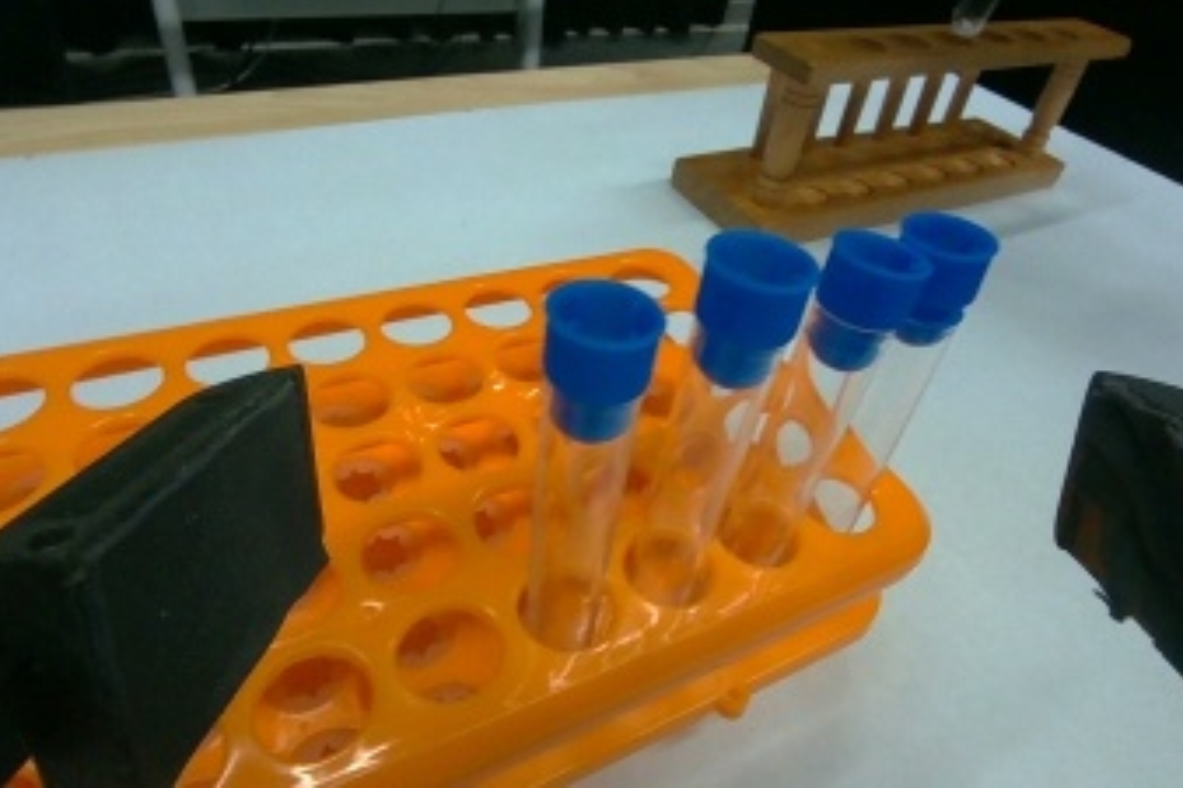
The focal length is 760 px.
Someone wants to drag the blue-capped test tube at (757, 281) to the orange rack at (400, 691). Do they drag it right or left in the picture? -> left
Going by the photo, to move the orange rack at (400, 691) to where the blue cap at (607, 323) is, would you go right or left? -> right
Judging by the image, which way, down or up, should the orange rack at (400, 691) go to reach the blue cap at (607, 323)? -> up
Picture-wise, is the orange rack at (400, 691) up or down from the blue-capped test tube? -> down
